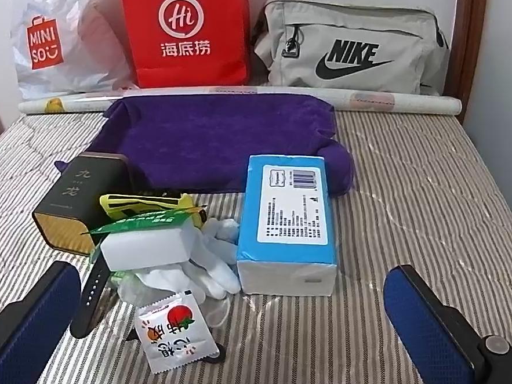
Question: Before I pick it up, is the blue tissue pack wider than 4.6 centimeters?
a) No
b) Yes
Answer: b)

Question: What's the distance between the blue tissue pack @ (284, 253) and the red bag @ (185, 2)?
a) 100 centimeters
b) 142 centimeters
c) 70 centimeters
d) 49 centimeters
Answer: d)

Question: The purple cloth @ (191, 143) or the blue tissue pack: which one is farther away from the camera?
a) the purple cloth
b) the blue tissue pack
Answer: a)

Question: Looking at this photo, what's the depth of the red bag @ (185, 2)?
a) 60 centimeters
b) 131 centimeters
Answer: a)

